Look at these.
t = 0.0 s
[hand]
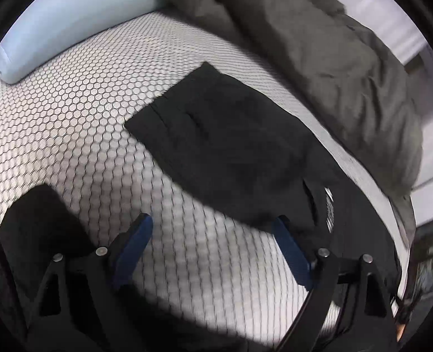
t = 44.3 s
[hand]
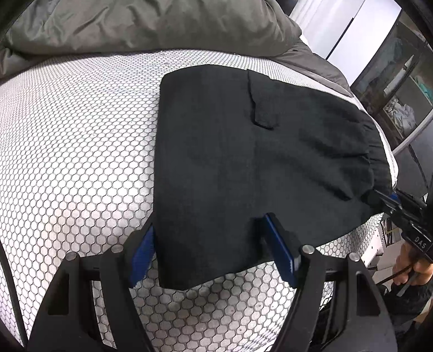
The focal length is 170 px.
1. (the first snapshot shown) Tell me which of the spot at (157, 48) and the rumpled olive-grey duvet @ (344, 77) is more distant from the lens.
the rumpled olive-grey duvet @ (344, 77)
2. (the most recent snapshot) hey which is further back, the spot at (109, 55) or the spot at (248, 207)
the spot at (109, 55)
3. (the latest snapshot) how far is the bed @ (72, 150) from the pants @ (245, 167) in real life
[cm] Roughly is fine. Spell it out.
eighteen centimetres
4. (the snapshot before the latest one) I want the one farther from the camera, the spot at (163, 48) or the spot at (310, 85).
the spot at (310, 85)
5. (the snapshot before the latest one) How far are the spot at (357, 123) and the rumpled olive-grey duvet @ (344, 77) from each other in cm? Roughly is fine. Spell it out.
eleven centimetres
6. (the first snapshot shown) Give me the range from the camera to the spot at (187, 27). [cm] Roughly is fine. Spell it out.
twenty-five centimetres
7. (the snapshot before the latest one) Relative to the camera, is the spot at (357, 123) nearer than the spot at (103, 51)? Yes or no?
no
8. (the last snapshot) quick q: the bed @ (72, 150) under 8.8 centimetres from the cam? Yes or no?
no
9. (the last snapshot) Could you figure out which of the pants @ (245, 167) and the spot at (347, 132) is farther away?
the spot at (347, 132)
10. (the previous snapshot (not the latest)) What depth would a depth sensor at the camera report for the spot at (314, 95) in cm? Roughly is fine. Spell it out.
thirty centimetres
